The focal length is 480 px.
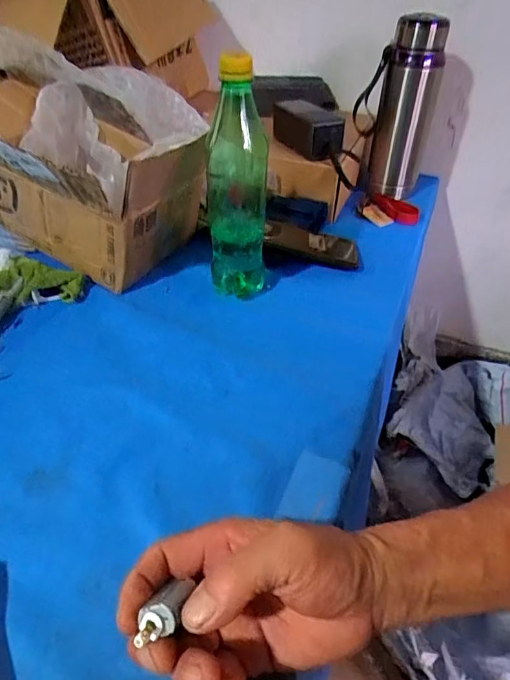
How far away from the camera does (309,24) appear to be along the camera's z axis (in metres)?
0.80

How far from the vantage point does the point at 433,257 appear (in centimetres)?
90.4

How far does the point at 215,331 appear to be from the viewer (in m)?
0.51

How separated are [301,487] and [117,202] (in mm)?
320

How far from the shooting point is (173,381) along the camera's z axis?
1.447 ft

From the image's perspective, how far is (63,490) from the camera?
0.36m

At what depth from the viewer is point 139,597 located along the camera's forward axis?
9.74 inches

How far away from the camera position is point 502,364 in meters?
0.97

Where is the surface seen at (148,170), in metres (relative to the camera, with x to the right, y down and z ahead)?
(-0.101, -0.161, 0.455)

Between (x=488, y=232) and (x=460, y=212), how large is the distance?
2.83 inches

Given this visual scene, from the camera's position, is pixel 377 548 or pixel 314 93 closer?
pixel 377 548

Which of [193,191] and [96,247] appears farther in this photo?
[193,191]

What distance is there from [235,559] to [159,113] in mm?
561

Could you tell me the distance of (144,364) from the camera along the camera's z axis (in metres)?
0.46

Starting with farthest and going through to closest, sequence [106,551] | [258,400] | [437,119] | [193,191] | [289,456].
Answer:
[437,119]
[193,191]
[258,400]
[289,456]
[106,551]

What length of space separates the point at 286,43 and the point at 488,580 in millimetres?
965

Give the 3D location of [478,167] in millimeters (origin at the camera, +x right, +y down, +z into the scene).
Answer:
(356, -276, 766)

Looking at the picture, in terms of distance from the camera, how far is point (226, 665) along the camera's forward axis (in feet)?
0.84

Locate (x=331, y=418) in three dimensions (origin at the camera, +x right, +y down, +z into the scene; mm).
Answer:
(68, 69, 424)

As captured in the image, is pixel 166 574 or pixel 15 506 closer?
pixel 166 574

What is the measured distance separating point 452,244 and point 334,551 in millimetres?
767

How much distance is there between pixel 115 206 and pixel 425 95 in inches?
19.65

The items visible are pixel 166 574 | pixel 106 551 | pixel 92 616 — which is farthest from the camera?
pixel 106 551
